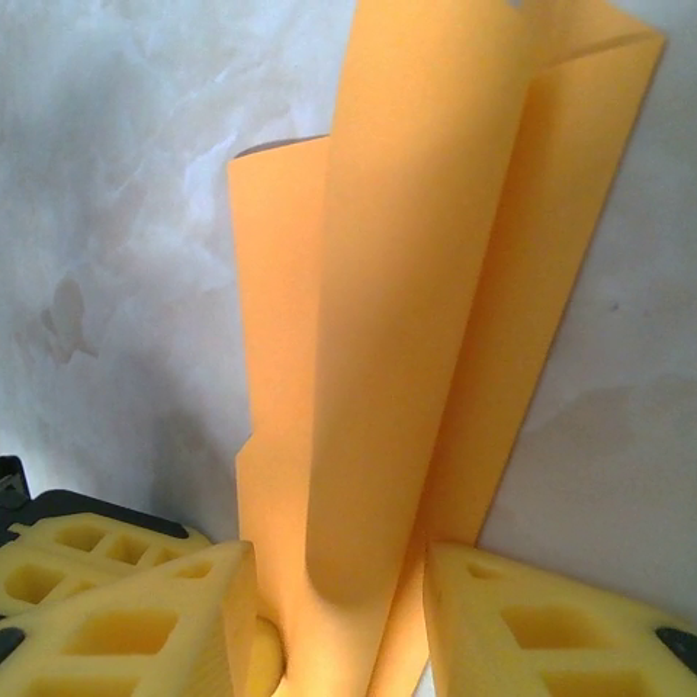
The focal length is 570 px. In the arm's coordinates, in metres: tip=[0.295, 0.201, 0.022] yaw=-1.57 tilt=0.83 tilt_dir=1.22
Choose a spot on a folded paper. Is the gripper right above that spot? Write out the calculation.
Folded paper: pixel (411, 291)
Where the gripper would land: (348, 567)
Gap right in the picture ~ 0.013 m
Gap up in the picture ~ 0.046 m
Picture right, in the arm's axes = (cos(yaw), sin(yaw)) = (cos(-1.57), sin(-1.57)) = (0.001, -1.000)
Picture up, in the arm's axes = (-sin(yaw), cos(yaw)) = (1.000, 0.001)
Move = gap right * picture right + gap up * picture up = 0.013 * (0.001, -1.000) + 0.046 * (1.000, 0.001) = (0.046, -0.013) m
Goal = tip + move = (0.295, 0.201) + (0.046, -0.013) = (0.341, 0.188) m
Distance to move = sqrt(0.046**2 + (-0.013)**2) = 0.048 m
Lined up (within 0.02 m)? 0.048 >= 0.02, so no
